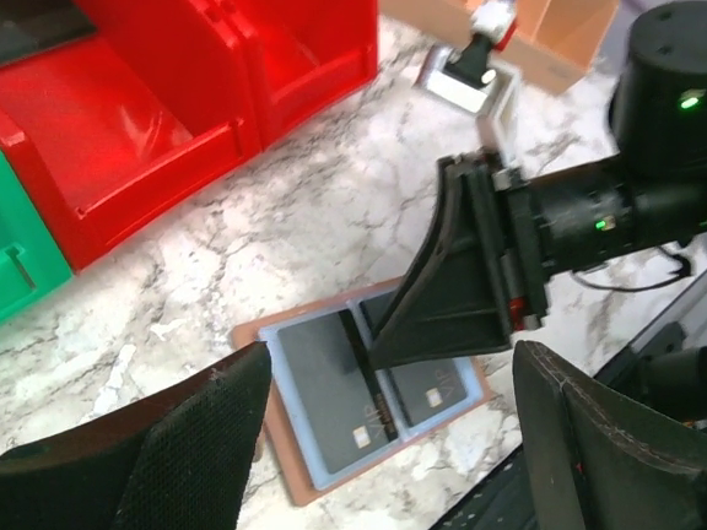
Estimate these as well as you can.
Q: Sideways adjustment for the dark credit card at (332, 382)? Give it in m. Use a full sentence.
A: The horizontal offset in the image from the tool tip to the dark credit card at (332, 382) is 0.042 m to the left.
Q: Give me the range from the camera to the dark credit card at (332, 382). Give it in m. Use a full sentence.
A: From the viewpoint of this photo, the dark credit card at (332, 382) is 0.308 m away.
